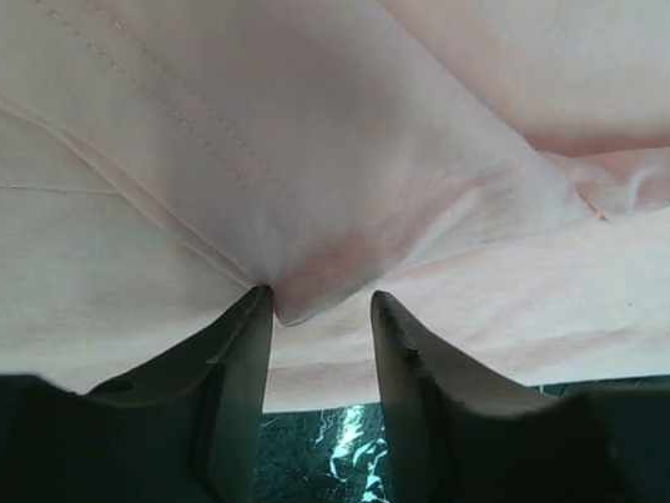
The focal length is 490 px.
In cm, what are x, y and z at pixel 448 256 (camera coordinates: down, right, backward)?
(0.2, 3.9, -16.6)

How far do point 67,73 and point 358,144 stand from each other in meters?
0.07

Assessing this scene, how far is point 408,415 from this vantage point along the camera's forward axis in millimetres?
88

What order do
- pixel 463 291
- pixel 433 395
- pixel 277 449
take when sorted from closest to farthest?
pixel 433 395, pixel 463 291, pixel 277 449

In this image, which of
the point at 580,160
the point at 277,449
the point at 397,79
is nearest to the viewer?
the point at 397,79

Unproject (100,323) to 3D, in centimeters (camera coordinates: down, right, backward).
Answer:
(2.2, -7.2, -14.9)

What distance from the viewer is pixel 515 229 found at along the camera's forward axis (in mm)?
140

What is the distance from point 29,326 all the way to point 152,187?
0.195 ft

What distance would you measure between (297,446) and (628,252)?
15.3 cm

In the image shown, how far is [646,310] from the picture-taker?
0.697 feet

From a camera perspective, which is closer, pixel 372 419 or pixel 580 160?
pixel 580 160

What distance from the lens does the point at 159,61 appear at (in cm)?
11.3

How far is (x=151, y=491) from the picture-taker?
5.8cm

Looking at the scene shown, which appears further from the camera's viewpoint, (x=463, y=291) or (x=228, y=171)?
(x=463, y=291)

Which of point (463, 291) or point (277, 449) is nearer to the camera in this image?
point (463, 291)

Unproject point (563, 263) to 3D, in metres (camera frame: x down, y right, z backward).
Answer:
(0.005, 0.086, -0.184)

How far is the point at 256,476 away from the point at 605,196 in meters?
0.17

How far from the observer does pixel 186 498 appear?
2.63 inches

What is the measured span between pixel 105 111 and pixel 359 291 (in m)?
0.09

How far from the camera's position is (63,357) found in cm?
15.1

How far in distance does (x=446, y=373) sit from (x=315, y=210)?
68 millimetres

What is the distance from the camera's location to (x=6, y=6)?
0.10 metres

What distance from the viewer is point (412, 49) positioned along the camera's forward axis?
121 millimetres
